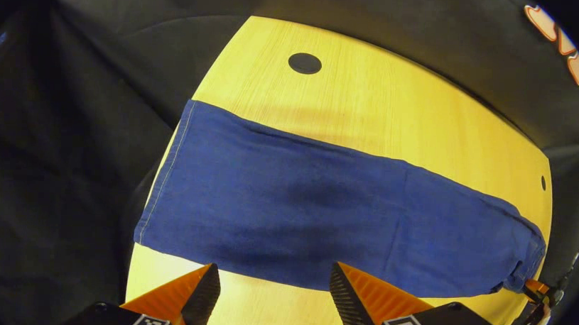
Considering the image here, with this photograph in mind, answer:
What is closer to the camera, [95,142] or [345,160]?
[345,160]

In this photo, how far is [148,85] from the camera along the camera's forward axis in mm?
471

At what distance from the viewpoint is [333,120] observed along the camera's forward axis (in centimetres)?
23.2

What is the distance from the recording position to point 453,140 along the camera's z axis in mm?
270

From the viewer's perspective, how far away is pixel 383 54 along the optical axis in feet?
0.977

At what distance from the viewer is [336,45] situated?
28.1cm

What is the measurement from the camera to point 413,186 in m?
0.231

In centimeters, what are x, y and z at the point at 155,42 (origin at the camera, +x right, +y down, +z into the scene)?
(-27.9, -30.5, 36.4)

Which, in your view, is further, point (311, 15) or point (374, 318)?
point (311, 15)

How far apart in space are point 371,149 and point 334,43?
18.7 centimetres

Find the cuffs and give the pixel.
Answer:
[163,175]

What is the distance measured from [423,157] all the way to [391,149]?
5.1 centimetres

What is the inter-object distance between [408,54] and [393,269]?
36.5 cm

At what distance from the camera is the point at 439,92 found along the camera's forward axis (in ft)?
0.986

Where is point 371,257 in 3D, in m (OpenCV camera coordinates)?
(0.084, 0.105, 0.198)

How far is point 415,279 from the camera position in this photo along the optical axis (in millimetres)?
197

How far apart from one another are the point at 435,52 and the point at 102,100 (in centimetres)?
70.4

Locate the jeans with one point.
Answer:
(320, 211)

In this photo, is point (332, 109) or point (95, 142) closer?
point (332, 109)
